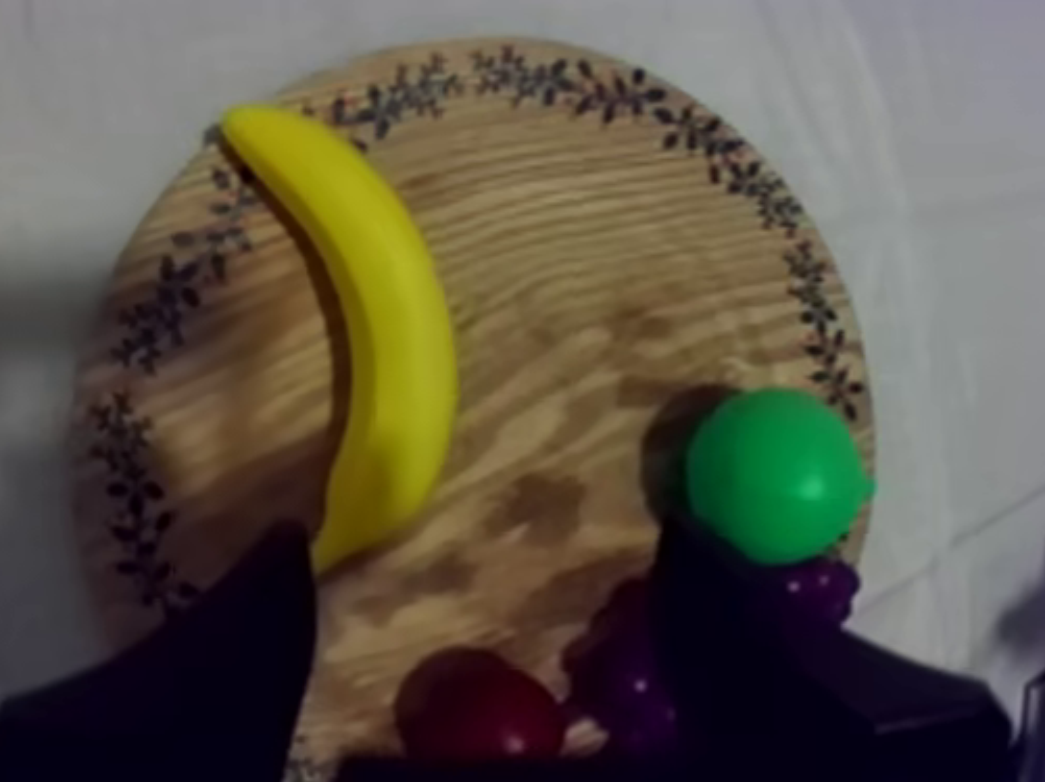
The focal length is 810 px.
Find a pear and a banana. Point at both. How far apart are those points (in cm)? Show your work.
Pear: at (776, 478), depth: about 26.7 cm
Banana: at (386, 355), depth: about 24.6 cm
Difference in the image plane: about 13.9 cm
Depth difference = 26.7 - 24.6 = 2.1 cm
Straight-line distance = sqrt(difference in the image plane^2 + depth difference^2) = sqrt(13.9^2 + 2.1^2) = 14.1 cm
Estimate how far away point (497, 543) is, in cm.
29.9
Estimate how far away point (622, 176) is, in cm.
30.9
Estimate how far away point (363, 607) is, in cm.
28.3
